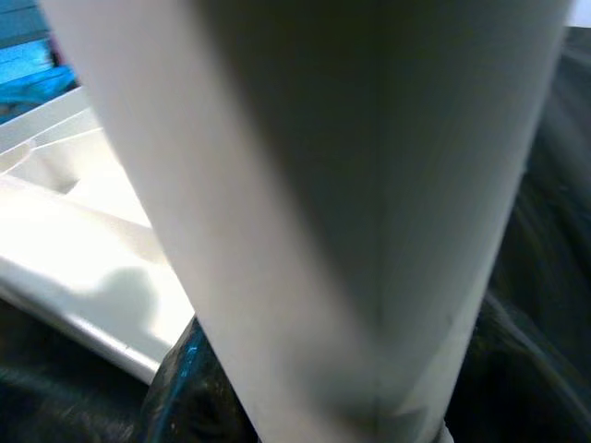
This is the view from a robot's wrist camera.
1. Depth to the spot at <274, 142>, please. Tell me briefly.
45 mm, roughly.
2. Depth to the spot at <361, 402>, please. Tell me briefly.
57 mm, roughly.
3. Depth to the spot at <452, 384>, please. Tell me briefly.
63 mm, roughly.
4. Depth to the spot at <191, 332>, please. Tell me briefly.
68 mm, roughly.
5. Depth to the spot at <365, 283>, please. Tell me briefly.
54 mm, roughly.
